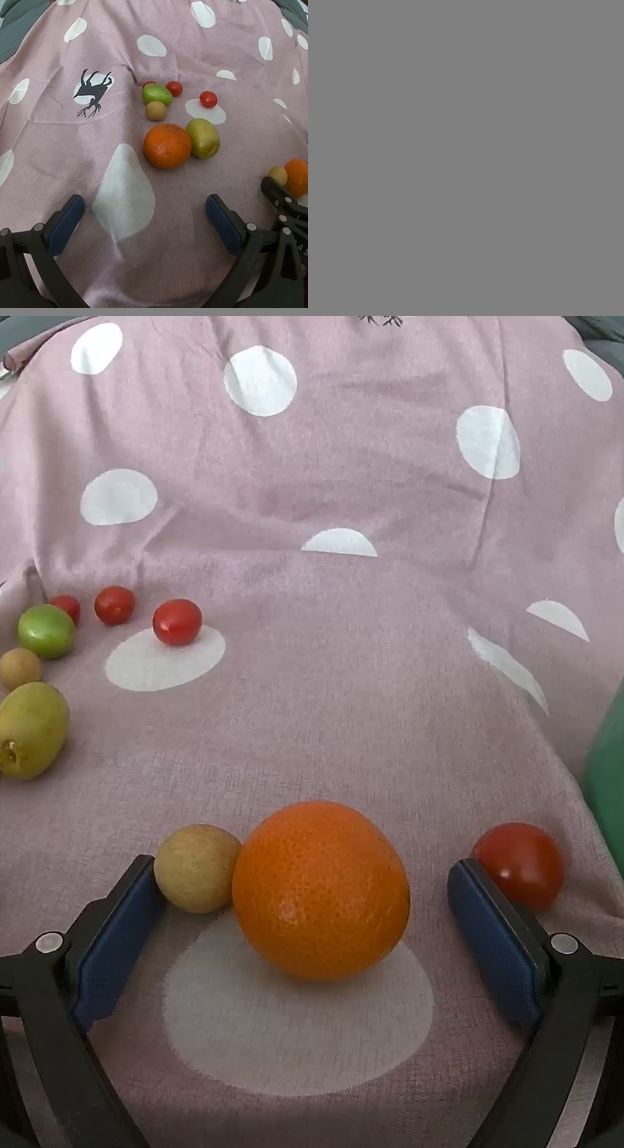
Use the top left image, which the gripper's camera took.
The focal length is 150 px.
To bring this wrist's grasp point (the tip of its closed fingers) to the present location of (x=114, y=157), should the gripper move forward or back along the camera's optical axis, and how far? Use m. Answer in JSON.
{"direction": "back", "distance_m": 0.022}

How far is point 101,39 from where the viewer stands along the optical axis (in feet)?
0.687

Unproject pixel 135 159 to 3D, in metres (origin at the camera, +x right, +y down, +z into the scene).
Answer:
(-0.014, 0.004, 0.108)

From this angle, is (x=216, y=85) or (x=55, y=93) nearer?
(x=55, y=93)

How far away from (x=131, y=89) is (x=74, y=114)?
3.40 inches

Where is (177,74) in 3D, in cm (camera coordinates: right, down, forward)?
(4.5, -14.3, 23.1)

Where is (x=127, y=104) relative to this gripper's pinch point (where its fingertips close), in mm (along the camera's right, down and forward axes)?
(-21, -88, 18)

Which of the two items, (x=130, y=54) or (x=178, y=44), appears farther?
(x=178, y=44)

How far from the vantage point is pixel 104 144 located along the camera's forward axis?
0.415 feet

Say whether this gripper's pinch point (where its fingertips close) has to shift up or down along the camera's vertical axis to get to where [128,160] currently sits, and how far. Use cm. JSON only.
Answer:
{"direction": "up", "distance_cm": 3.1}

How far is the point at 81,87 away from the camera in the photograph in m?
0.200

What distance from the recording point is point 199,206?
109mm

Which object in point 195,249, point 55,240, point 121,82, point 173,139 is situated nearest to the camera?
point 55,240

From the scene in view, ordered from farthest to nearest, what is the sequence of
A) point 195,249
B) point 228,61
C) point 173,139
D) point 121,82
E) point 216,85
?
point 228,61 → point 216,85 → point 121,82 → point 173,139 → point 195,249

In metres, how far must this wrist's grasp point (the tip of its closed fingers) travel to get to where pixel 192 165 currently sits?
0.051

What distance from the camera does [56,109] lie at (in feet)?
0.579

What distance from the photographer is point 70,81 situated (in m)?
0.199

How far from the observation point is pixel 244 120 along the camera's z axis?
0.669ft

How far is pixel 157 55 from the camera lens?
24.7 centimetres

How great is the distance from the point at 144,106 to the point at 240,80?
294 millimetres

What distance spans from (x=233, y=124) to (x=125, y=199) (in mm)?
189

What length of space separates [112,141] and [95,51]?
0.218 m

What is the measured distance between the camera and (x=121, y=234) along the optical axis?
7.0 cm

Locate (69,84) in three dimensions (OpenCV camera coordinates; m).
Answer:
(-0.143, -0.121, 0.198)

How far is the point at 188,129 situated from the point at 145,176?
0.214 ft

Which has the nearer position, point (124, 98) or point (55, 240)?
point (55, 240)

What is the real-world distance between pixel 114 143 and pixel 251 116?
0.783ft
